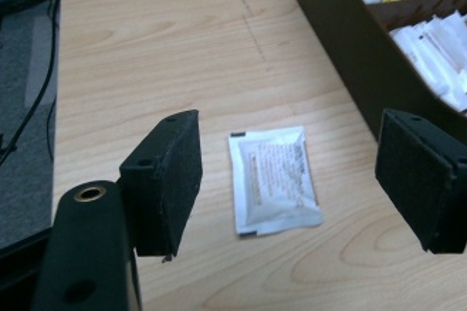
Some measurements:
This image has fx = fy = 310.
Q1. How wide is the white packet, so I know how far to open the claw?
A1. Just about 1.9 in.

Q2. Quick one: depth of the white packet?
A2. Around 7.4 in.

